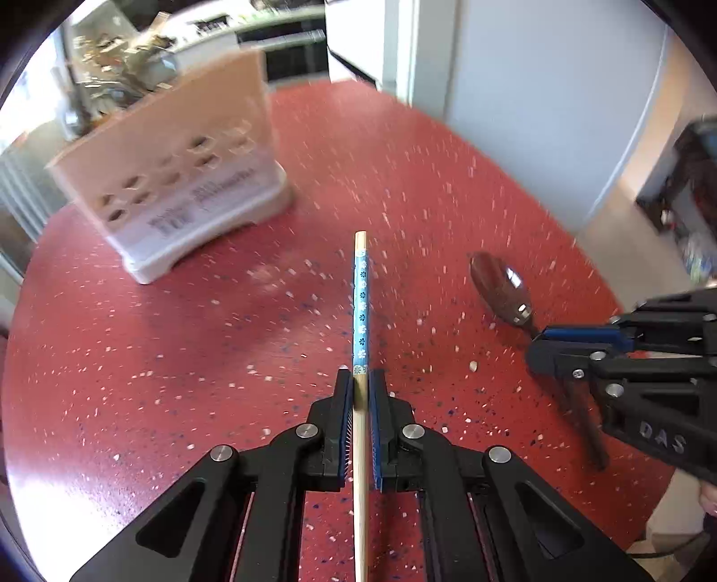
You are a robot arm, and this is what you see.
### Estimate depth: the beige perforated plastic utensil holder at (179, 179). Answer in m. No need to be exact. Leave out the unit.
0.14

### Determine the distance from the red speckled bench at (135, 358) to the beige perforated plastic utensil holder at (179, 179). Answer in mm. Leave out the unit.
132

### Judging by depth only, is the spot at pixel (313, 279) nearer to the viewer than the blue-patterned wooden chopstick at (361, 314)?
no

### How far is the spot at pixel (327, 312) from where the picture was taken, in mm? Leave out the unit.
171

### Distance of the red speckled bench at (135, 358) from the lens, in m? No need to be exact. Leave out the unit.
0.15

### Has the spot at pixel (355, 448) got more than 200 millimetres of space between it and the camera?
no

